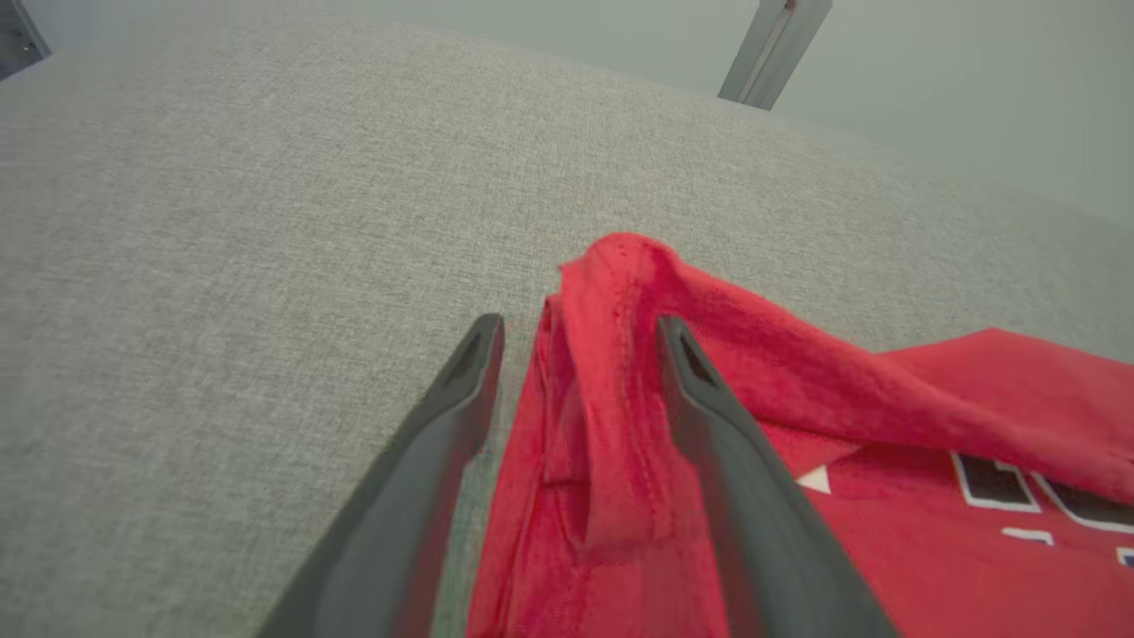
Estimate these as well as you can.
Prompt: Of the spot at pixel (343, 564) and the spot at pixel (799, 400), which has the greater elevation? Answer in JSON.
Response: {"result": "spot at pixel (343, 564)"}

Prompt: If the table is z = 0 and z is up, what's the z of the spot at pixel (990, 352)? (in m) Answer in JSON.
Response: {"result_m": 0.019}

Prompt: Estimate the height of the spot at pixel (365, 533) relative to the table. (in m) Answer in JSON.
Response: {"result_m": 0.046}

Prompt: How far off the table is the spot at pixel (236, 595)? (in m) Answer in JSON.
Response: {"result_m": 0.000}

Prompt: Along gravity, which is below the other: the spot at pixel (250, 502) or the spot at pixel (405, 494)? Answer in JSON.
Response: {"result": "spot at pixel (250, 502)"}

